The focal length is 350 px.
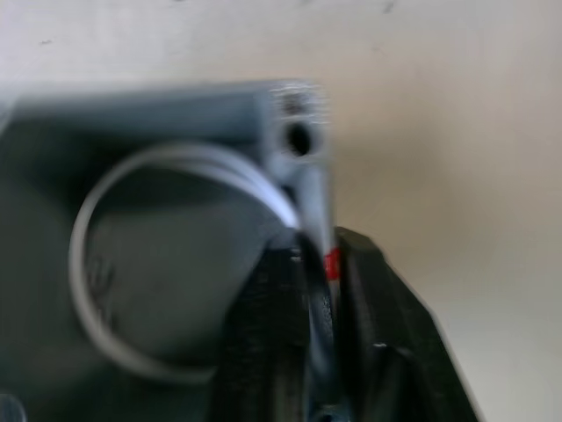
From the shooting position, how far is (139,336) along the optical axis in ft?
0.32

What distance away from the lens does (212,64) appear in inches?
4.24

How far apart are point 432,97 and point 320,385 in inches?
3.95

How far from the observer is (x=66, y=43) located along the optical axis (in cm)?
10.6

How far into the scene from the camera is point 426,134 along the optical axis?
0.12 metres

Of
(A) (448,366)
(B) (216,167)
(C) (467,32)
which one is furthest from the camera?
(C) (467,32)

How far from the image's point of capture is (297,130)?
7.3cm

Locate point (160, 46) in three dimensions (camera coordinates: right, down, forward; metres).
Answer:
(-0.038, -0.052, 0.109)

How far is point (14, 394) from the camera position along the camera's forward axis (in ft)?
0.23

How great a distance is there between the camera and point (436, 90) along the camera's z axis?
12.0 cm

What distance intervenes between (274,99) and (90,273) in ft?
0.24

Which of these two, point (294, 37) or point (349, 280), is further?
point (294, 37)

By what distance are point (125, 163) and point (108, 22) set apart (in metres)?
0.05

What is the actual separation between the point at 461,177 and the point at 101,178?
0.12m

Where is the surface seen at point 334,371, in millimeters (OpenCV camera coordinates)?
(11, 34, 72)

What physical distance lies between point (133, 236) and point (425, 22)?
4.80 inches

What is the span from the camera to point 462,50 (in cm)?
12.3

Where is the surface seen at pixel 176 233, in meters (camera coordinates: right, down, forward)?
(-0.030, 0.007, 0.100)

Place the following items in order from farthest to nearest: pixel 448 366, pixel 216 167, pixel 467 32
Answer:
pixel 467 32, pixel 216 167, pixel 448 366

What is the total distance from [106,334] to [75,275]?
19mm

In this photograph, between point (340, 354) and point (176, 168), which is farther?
point (176, 168)

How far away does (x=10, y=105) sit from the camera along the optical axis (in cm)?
9.3

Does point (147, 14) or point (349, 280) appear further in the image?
point (147, 14)
